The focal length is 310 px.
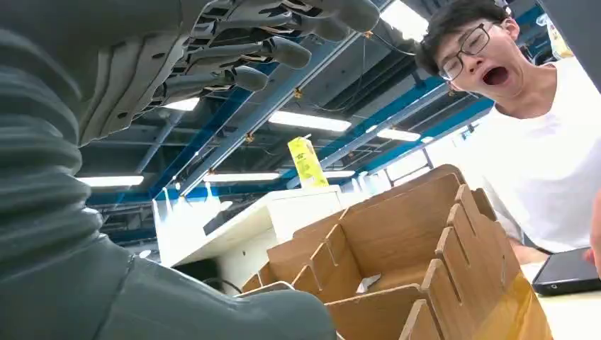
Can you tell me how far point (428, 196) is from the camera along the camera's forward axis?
0.810 ft

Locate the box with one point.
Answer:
(397,261)

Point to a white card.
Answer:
(367, 284)
